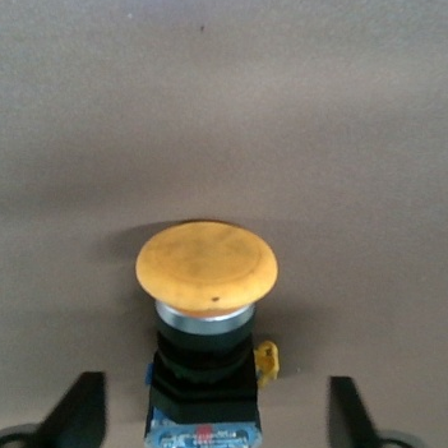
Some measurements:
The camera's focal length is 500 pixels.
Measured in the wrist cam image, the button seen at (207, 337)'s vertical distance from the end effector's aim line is 35 mm up.
